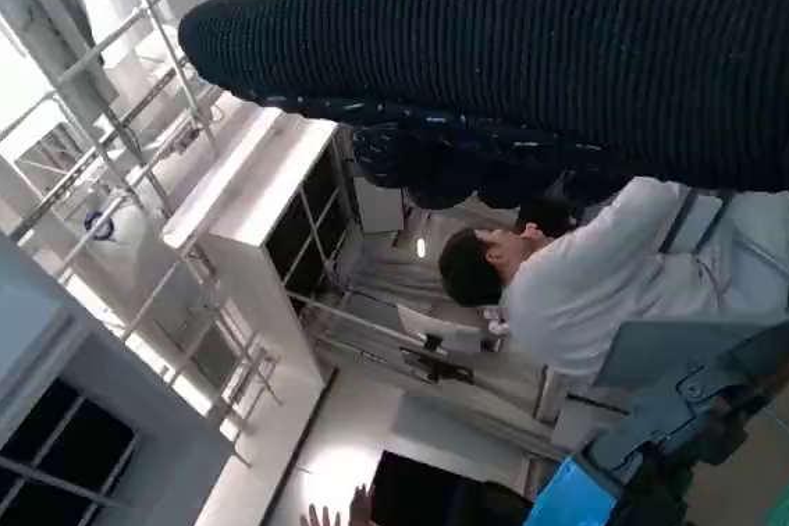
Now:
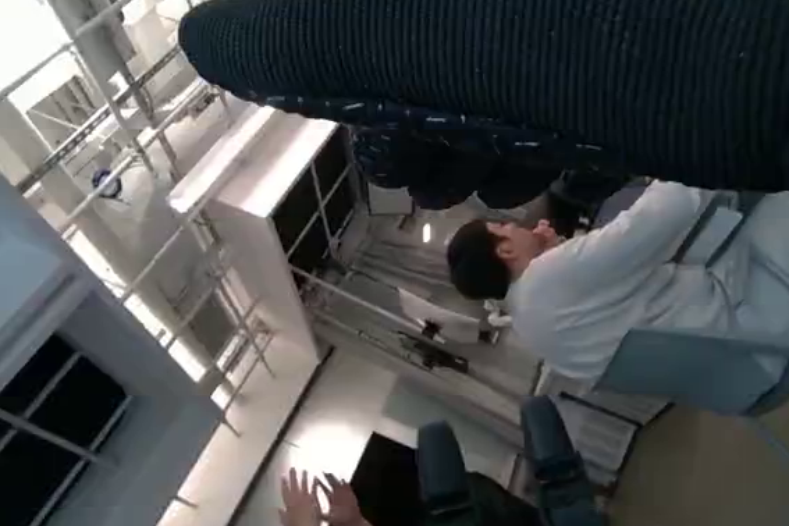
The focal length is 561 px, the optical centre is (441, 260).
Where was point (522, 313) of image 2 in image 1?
[517, 315]
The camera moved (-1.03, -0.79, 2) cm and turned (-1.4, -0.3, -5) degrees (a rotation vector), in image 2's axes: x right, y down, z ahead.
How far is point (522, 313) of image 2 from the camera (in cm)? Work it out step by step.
Match in image 1: (517, 315)
Lens distortion: small
Corrected for the turn = (517, 315) rotated by (1.4, 0.3, 5) degrees = (515, 308)
Parallax in x = 515 - 522 = -7 px, too small to triangulate
Depth ≈ 117.1 cm
